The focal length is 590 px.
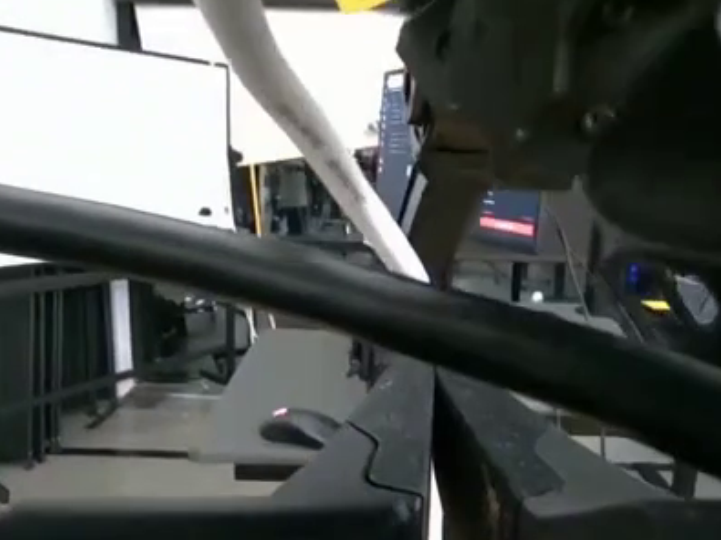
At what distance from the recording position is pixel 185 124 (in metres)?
2.776

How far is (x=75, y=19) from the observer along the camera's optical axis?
111.20 inches

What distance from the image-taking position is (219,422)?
89.7 centimetres

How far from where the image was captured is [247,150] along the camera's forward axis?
124.82 inches

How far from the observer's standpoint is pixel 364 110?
3173 millimetres

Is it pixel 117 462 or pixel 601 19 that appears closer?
pixel 601 19

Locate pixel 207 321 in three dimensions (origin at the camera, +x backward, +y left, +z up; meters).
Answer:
(-3.622, 0.934, -0.318)

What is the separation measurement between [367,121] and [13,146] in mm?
1686

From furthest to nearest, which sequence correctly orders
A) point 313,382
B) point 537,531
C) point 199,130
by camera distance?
point 199,130 → point 313,382 → point 537,531

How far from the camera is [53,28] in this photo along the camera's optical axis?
273.9 cm

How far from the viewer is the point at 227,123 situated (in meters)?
2.983

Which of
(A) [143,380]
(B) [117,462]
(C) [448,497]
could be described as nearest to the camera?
(C) [448,497]

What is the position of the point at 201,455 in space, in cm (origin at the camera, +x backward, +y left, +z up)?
(-81.0, 21.7, -25.4)

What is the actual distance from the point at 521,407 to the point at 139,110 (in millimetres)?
2785

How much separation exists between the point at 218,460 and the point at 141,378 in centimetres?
262.2

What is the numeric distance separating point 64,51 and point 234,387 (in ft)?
6.208

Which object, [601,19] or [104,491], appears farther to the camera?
[104,491]

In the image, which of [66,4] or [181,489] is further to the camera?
[66,4]

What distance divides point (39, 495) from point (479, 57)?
8.724 feet

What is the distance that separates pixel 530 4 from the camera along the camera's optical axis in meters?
0.090

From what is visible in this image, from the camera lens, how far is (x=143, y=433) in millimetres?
2804

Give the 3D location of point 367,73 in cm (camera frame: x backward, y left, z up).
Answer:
(-313.5, -4.1, 104.4)

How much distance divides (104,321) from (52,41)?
1.286 metres
